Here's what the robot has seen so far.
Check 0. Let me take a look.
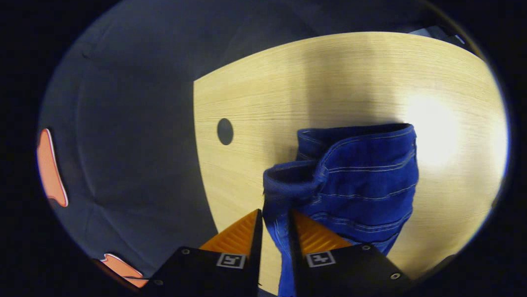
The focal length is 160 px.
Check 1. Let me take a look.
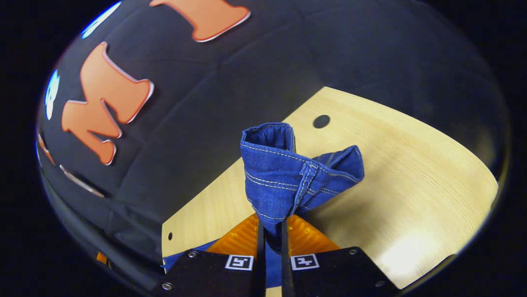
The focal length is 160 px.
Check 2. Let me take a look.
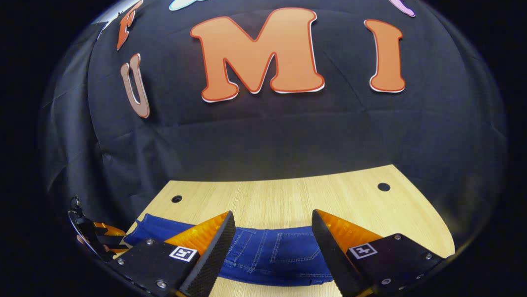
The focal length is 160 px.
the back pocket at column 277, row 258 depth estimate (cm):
29
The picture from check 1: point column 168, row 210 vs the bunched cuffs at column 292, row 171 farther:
point column 168, row 210
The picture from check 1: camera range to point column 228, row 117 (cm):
48
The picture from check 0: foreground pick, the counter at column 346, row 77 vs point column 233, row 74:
counter at column 346, row 77
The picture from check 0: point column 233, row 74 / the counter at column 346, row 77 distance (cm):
23
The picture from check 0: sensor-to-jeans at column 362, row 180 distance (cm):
15
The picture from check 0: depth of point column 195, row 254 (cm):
6
